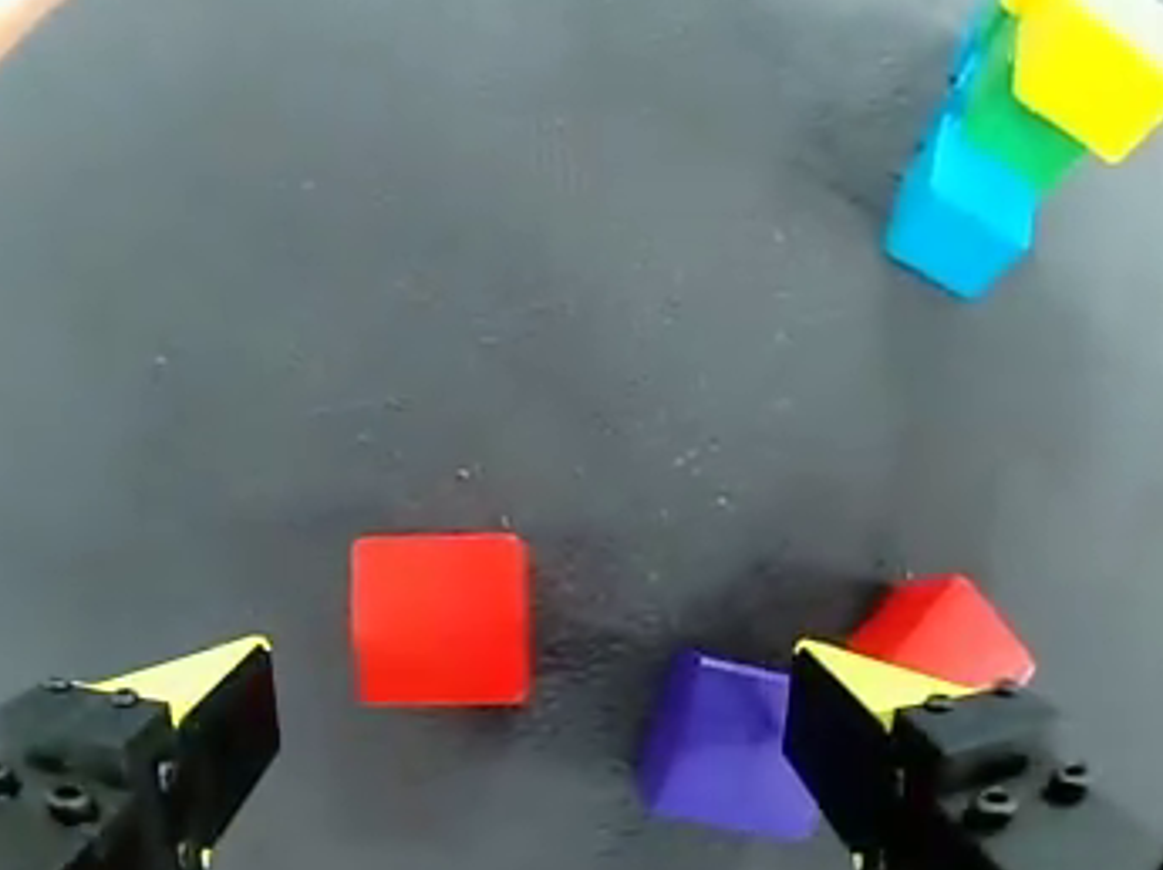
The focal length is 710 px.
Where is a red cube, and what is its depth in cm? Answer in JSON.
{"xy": [443, 615], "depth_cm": 11.7}
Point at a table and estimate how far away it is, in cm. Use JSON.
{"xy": [429, 75], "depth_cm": 19.0}
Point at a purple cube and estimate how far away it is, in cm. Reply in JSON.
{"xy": [723, 743], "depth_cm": 11.0}
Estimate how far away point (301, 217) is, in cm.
17.6
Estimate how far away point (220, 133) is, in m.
0.186
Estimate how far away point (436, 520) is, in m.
0.151
